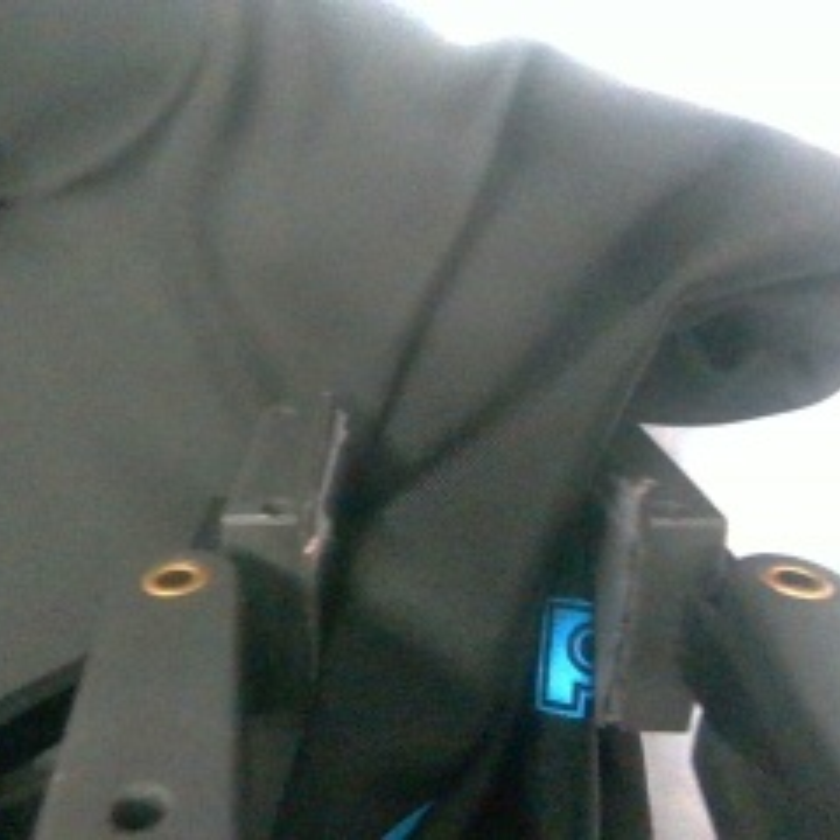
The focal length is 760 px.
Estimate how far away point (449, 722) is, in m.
0.083
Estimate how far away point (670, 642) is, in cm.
7.6
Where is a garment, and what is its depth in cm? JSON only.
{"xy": [316, 201], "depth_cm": 12.6}
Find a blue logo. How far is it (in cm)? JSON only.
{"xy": [568, 638], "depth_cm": 8.4}
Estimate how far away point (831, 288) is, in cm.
9.5
